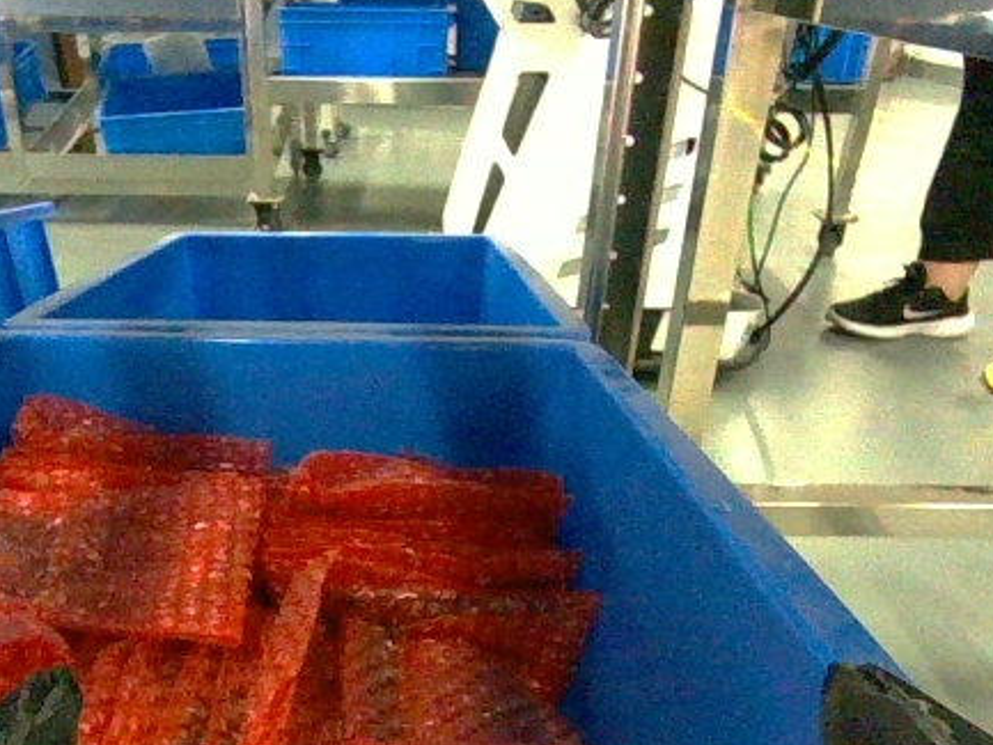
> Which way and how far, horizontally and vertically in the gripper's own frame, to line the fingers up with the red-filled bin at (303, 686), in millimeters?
It's 33 millimeters left and 156 millimeters down in the gripper's frame.
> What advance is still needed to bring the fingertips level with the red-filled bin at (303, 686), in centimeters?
Still 17.7 centimeters.
